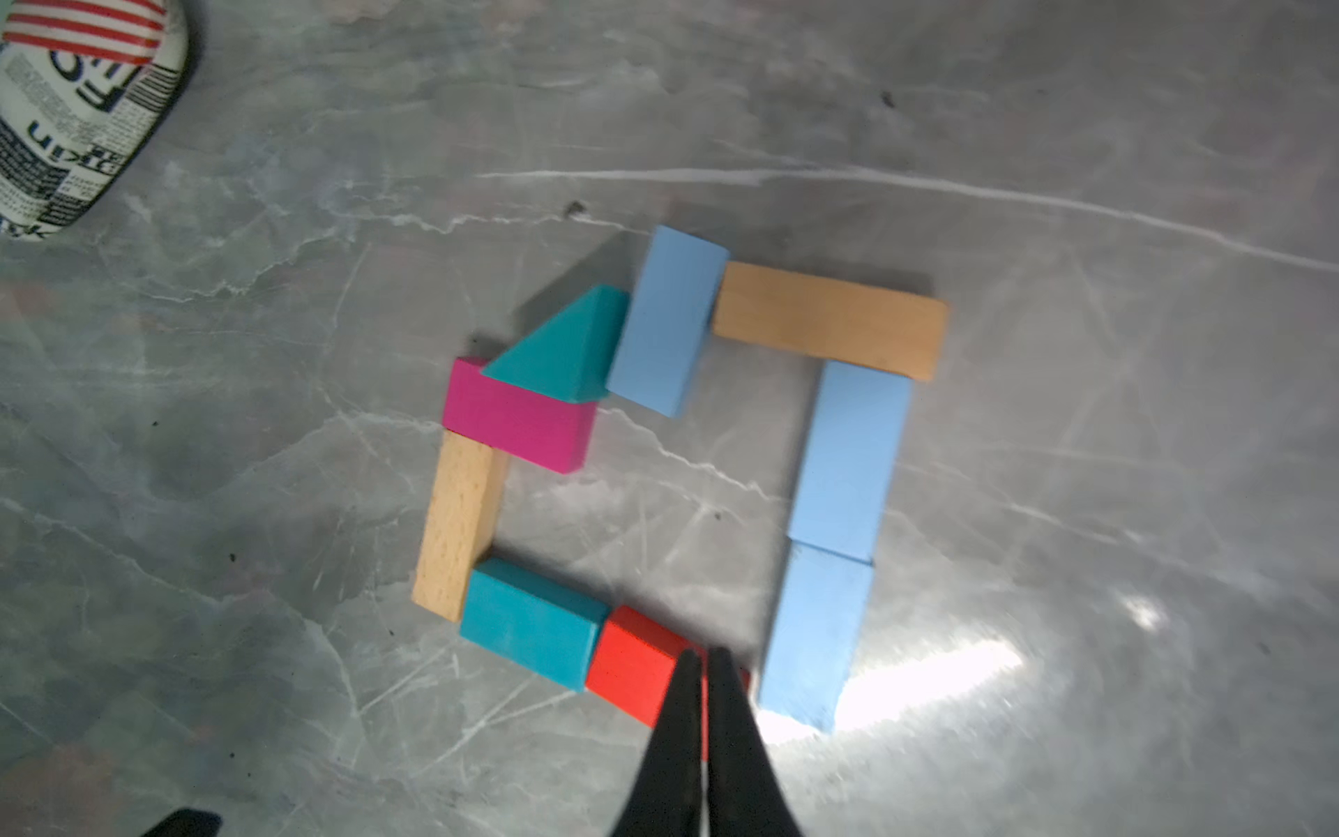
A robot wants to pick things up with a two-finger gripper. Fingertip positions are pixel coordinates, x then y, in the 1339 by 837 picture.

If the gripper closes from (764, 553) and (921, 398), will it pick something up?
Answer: No

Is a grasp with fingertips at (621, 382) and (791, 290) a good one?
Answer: No

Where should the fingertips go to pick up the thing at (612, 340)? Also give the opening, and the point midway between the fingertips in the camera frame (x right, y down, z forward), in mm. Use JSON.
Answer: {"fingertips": [[441, 398], [608, 461]], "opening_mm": 79, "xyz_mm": [-64, 6, 193]}

